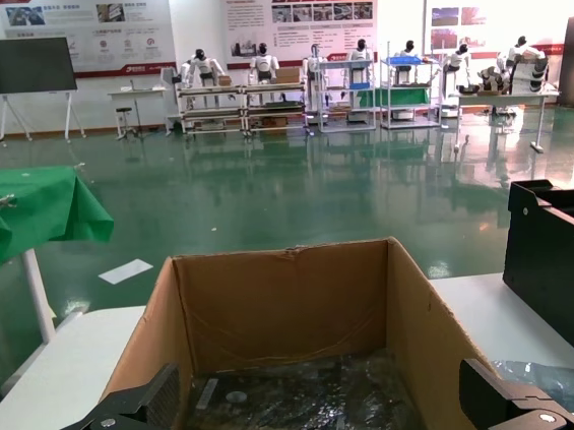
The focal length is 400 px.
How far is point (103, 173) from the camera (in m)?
4.313
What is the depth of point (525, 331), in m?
0.516
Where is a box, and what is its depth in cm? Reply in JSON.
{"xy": [221, 312], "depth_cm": 44.1}
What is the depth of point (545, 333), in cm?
51.0
